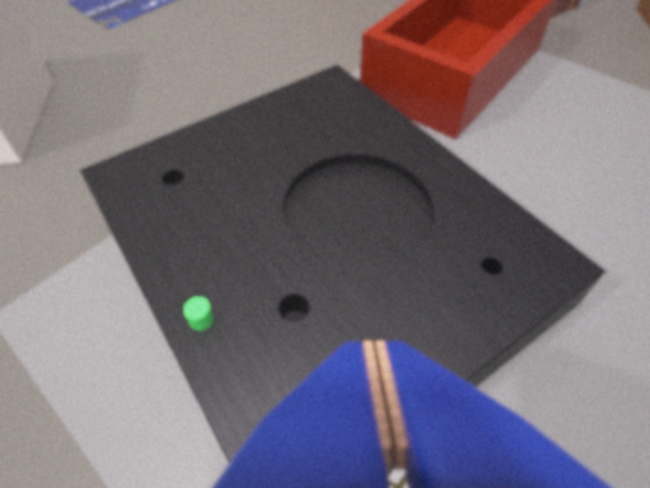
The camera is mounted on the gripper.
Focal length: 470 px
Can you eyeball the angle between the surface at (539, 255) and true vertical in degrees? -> 90 degrees
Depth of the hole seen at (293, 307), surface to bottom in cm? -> 1.1 centimeters
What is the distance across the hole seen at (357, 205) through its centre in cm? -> 5.4 centimeters
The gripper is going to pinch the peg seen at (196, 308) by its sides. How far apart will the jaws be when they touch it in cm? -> 0.7 centimeters
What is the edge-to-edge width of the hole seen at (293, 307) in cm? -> 1.0 centimeters
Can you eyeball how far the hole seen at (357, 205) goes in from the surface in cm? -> 0.5 centimeters
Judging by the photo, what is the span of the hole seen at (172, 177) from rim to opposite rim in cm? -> 0.8 centimeters
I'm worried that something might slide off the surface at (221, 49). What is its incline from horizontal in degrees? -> 0 degrees
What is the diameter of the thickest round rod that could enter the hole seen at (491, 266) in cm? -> 0.7 centimeters
